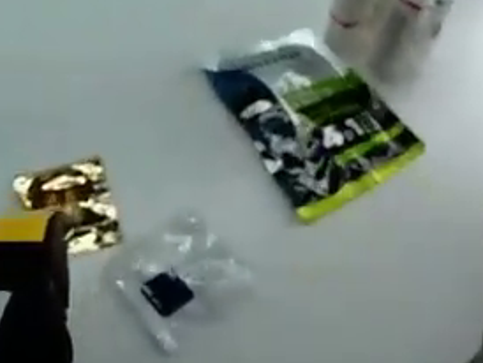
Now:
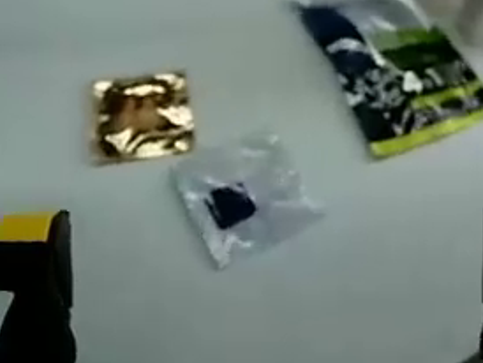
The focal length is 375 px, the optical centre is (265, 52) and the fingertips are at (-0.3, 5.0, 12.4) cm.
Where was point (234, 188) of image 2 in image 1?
[168, 274]
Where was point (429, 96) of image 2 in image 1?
[351, 148]
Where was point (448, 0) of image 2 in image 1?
[361, 41]
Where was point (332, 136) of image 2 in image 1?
[256, 207]
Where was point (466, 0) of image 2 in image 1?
[379, 39]
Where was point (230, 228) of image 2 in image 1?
[171, 315]
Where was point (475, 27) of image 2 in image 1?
[391, 64]
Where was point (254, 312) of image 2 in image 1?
out of view
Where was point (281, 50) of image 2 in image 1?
[194, 121]
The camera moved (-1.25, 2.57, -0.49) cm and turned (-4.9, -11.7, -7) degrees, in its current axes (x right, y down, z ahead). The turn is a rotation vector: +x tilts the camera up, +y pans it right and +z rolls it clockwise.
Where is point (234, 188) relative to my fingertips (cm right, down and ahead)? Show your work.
Same point in image 1: (168, 274)
Lens distortion: too large to triangulate
Depth by eye ≈ 19.2 cm
Right of the camera ≈ -1.7 cm
Down from the camera ≈ 7.3 cm
Offset = (right, down, depth) - fingertips = (-1.7, 7.3, 19.2) - (-0.3, 5.0, 12.4) = (-1.4, 2.3, 6.8) cm
Between the fingers? no
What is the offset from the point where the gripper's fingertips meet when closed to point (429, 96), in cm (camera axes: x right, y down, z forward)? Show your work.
Same point in image 1: (351, 148)
Lens distortion: significant, but it mostly cancels in the depth
Corrected for the turn = (351, 148) rotated by (4.9, 11.7, 7) degrees = (423, 135)
Shift in y = 135 - 96 = 39 px
Pixels from centre = 135 - 52 = 83 px
Depth = (focal length × move down - pixels from centre × move ahead) / shift = (375 × 2.57 - 83 × (-0.49)) / 39 = (963.75 - (-40.67)) / 39 = 1004.42 / 39 = 25.8 cm
Right of the camera ≈ 12.1 cm
Down from the camera ≈ 3.2 cm
Offset = (right, down, depth) - fingertips = (12.1, 3.2, 25.8) - (-0.3, 5.0, 12.4) = (12.4, -1.8, 13.4) cm
Between the fingers? no
